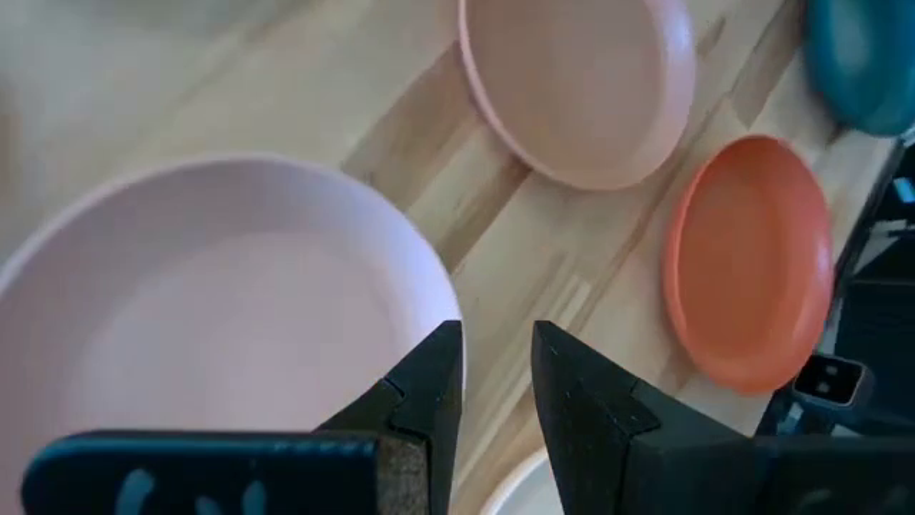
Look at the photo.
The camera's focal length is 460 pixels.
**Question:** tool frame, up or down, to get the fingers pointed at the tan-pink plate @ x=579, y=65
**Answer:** Up

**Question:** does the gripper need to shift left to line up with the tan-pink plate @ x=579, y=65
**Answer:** No

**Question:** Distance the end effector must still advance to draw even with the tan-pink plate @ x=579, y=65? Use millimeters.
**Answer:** 237 millimeters

